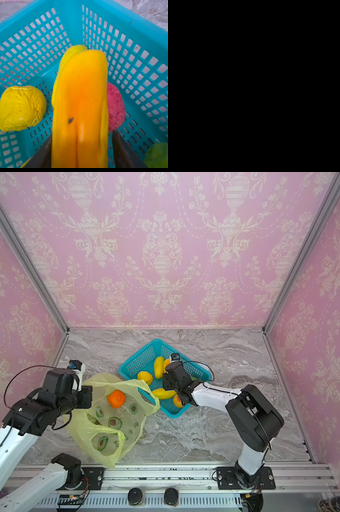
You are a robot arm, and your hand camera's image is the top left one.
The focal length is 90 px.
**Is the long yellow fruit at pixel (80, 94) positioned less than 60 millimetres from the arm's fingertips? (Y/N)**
Y

